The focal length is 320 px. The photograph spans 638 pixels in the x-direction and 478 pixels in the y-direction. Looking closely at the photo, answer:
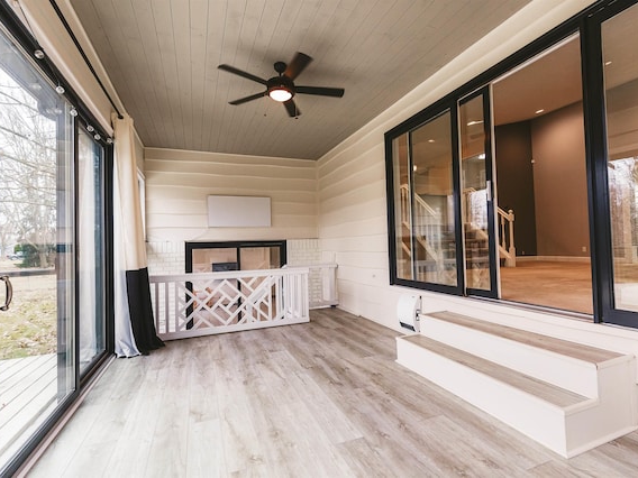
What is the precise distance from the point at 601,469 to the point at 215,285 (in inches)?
203

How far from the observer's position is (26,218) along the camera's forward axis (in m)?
1.83

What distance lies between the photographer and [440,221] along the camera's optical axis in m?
3.48

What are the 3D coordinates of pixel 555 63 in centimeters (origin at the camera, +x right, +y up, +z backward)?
(290, 215, -388)

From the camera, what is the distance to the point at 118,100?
12.1 feet

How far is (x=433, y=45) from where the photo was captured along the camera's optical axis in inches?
113

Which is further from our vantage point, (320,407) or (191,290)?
(191,290)

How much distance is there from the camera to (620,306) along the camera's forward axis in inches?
74.4

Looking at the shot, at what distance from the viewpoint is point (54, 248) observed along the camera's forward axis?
2.16 meters

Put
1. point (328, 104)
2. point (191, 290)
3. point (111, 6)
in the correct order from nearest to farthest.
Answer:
1. point (111, 6)
2. point (328, 104)
3. point (191, 290)

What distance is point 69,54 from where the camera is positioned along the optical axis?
7.55ft

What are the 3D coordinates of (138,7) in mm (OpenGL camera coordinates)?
(-1288, 1660, -2341)

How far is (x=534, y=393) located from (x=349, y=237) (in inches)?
148

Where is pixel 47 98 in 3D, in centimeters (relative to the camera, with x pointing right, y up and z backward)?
(-175, 91, -212)

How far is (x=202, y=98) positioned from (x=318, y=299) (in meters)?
4.04

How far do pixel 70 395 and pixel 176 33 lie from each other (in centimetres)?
284

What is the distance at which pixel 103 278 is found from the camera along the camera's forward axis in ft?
10.9

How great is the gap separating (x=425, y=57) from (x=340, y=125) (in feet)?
6.00

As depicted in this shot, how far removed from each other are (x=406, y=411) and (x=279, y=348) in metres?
1.76

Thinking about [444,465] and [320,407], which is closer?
[444,465]

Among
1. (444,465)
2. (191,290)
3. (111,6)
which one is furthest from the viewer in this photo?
(191,290)

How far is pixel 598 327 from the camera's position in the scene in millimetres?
1960

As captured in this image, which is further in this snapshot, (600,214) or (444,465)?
(600,214)
